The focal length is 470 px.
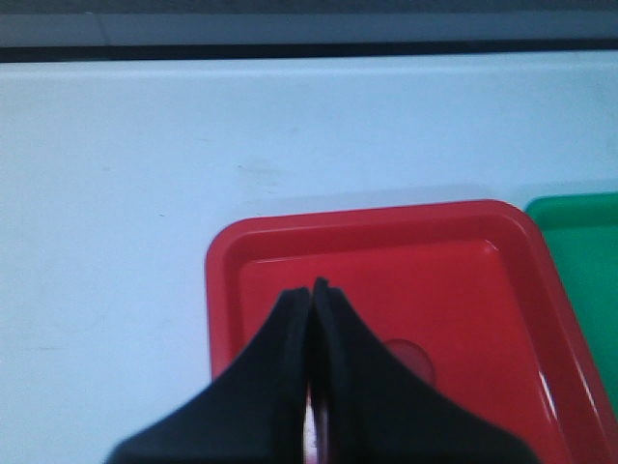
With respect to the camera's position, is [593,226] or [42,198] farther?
[593,226]

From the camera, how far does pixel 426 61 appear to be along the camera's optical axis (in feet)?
1.60

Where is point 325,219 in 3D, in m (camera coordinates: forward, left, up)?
(0.363, -0.012, -0.007)

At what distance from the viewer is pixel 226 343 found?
0.31 metres

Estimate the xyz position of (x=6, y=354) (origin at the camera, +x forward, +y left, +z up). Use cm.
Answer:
(32.5, 20.7, -9.8)

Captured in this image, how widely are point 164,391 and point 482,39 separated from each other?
0.44 meters

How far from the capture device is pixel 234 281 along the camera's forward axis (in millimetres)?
355

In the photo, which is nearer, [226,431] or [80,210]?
[226,431]

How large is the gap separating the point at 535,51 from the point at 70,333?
1.690 ft

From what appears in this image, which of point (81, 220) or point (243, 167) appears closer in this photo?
point (81, 220)

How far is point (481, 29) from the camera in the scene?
0.47 m

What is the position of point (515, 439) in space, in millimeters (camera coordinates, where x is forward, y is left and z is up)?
(62, -26, -30)

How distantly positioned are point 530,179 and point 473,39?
0.16 m

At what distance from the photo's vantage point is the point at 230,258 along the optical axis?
35.2 centimetres

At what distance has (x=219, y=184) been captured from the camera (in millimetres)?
402

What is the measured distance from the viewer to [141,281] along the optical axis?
358 millimetres

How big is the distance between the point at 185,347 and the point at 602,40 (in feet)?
1.71

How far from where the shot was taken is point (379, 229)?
372 millimetres

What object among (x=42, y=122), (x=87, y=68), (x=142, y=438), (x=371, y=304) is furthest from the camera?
(x=87, y=68)

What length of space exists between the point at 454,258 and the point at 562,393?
0.398 ft

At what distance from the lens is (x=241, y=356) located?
0.09 metres

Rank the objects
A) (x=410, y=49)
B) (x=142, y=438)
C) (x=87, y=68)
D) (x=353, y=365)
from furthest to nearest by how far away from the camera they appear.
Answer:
1. (x=410, y=49)
2. (x=87, y=68)
3. (x=353, y=365)
4. (x=142, y=438)

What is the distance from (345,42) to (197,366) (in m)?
0.33
